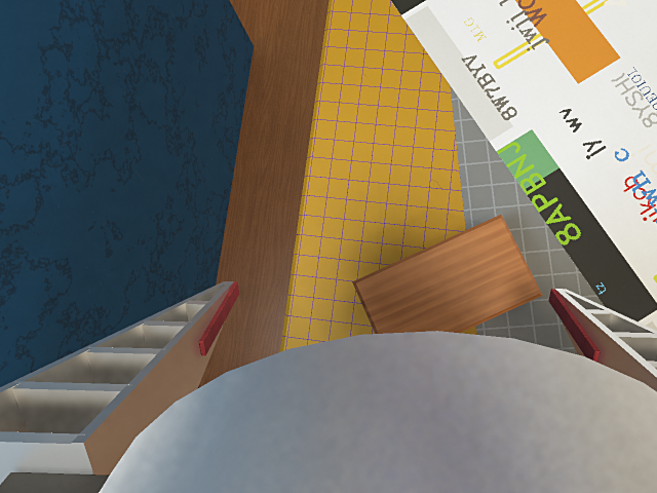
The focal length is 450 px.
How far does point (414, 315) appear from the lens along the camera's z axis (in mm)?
169

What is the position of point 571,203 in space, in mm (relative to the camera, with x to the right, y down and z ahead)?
(105, -18, 188)

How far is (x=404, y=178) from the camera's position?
0.658 feet

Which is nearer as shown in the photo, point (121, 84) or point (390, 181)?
point (390, 181)

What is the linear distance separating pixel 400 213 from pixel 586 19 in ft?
0.404

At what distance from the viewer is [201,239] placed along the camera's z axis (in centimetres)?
81.6

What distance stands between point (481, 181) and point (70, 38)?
18.13 inches

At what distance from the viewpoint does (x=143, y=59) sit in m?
0.592

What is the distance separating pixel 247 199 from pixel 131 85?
36.3 cm

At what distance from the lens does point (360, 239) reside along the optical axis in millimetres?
200

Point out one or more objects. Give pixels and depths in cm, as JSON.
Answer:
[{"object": "block", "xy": [450, 283], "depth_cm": 16.9}]

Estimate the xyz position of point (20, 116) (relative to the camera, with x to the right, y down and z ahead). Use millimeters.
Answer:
(-273, -115, 425)

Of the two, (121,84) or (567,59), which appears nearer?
(567,59)

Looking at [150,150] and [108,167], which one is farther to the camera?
[150,150]

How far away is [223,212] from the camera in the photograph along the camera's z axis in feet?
2.939

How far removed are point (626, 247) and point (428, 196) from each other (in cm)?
8.6

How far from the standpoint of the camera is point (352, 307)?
19.6cm

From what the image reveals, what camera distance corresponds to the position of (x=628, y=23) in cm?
19.5
